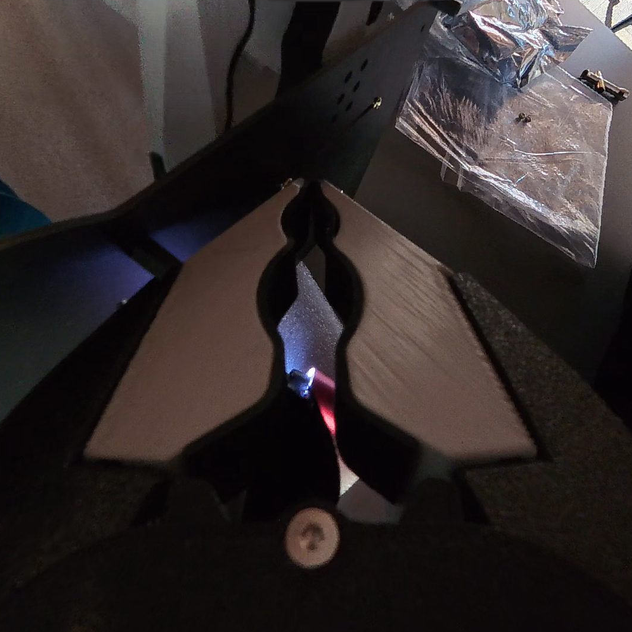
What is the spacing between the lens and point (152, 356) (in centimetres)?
8.0

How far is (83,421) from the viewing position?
0.236ft

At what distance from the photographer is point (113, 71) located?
0.238m

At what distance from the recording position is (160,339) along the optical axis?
0.272ft

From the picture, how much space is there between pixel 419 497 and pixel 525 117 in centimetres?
37.0

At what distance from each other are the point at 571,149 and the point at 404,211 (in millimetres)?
178

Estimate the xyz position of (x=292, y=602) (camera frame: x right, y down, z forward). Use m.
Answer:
(-0.002, 0.027, 0.053)

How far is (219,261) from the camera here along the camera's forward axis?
9.8 cm

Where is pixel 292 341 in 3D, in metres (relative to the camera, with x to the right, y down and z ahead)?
(-0.011, 0.010, 0.235)

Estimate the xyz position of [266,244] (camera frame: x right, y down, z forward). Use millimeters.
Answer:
(-11, -16, 102)

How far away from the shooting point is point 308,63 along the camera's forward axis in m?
0.135

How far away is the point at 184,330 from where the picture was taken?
0.277ft

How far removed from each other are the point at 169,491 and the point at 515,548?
0.041 meters

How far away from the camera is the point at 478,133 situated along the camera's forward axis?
32.6 centimetres

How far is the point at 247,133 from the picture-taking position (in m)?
0.106
